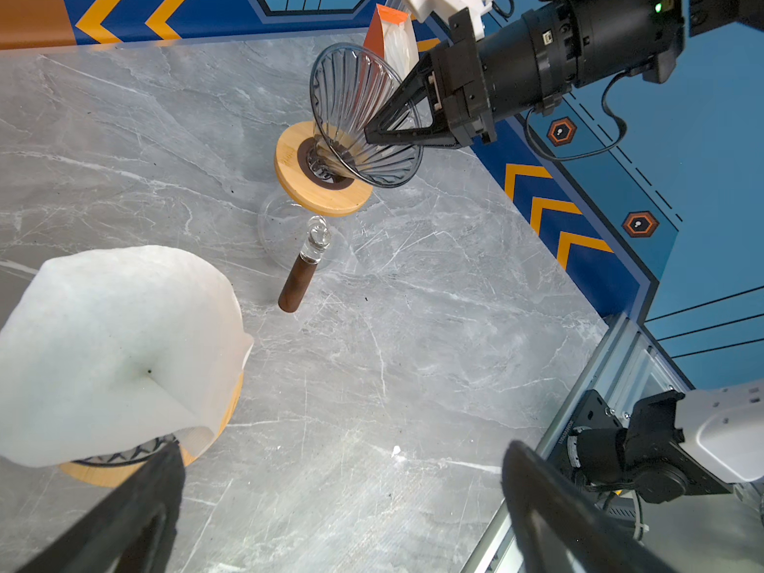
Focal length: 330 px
The forward distance from the fingertips along the gripper's pointing direction to the wooden stand at (91, 476) is 0.06 m.
To face the wooden stand at (91, 476) head-on, the arm should shift in its camera frame down.
To reach the wooden stand at (91, 476), the hand has to go left.
